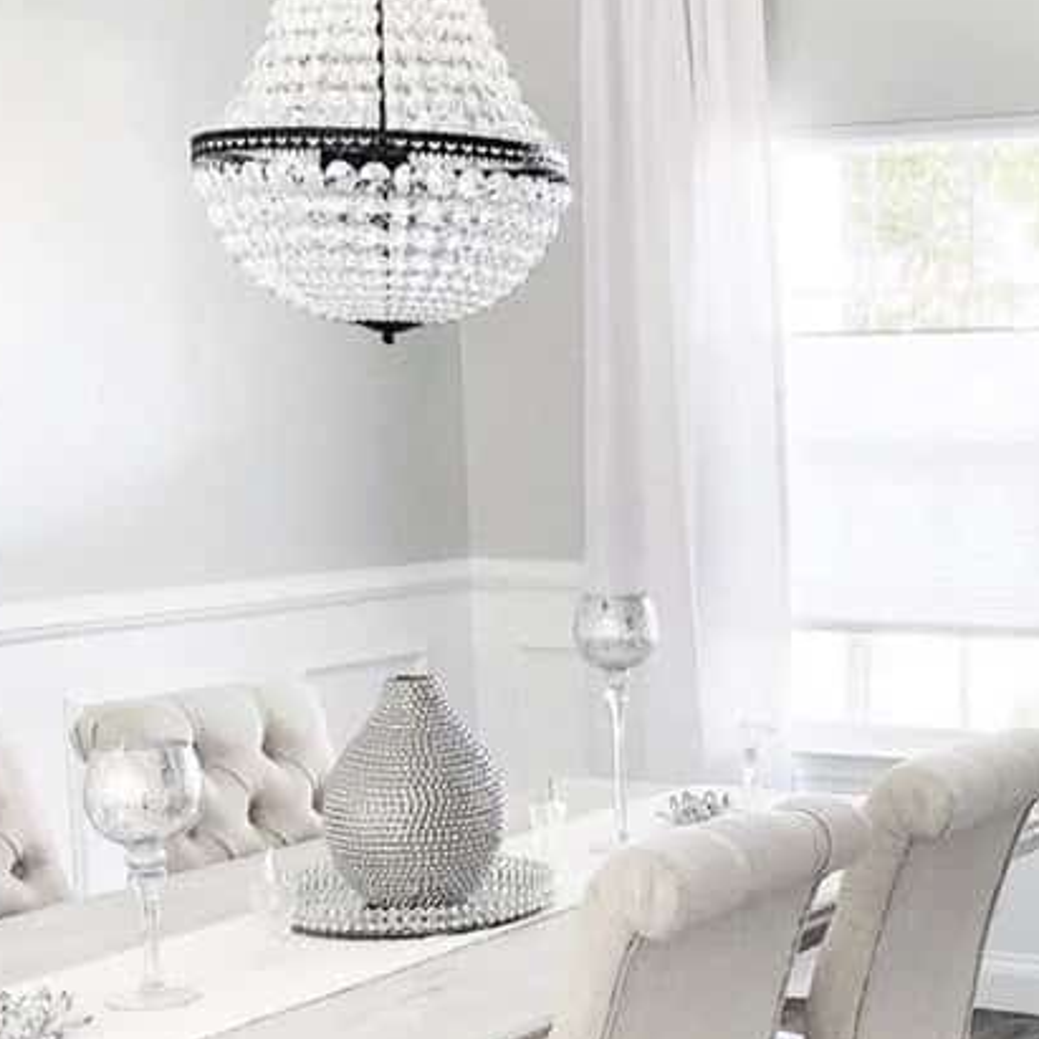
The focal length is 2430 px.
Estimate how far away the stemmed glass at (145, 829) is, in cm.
262.3
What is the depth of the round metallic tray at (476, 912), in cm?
305.5
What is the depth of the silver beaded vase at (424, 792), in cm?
303.1
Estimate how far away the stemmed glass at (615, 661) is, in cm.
350.6
